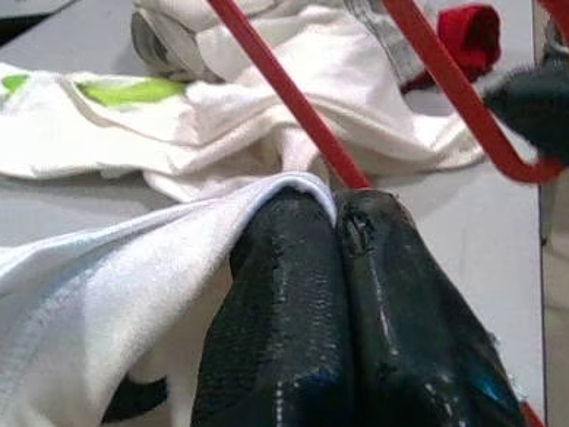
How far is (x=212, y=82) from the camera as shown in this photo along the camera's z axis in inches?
20.65

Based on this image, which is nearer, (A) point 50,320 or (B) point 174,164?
(A) point 50,320

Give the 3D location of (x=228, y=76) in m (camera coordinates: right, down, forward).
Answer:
(-0.046, -0.115, 0.494)

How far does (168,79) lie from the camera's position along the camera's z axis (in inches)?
22.82

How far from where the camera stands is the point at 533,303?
30.9 centimetres

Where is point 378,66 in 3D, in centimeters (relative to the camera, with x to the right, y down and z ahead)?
(6.6, -10.3, 41.5)

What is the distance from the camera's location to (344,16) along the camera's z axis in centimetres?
41.8

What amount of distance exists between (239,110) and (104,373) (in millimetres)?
312

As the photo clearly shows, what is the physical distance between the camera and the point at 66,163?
460 mm

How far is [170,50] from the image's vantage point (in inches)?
22.13

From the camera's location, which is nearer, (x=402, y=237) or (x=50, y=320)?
(x=402, y=237)

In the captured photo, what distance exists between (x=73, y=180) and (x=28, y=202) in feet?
0.124

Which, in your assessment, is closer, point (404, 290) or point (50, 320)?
point (404, 290)

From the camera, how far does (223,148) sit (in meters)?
0.397

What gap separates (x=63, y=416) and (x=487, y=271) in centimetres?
27.0

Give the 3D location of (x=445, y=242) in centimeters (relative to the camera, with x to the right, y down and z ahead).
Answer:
(9.4, 1.7, 35.2)

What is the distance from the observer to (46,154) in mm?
485

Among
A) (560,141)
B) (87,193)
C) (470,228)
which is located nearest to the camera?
(560,141)

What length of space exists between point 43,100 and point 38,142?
8.3 centimetres

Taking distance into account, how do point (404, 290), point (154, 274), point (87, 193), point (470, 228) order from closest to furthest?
point (404, 290)
point (154, 274)
point (470, 228)
point (87, 193)

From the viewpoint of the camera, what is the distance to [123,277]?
97mm

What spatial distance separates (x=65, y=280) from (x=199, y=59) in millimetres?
443

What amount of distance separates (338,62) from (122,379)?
0.328 meters
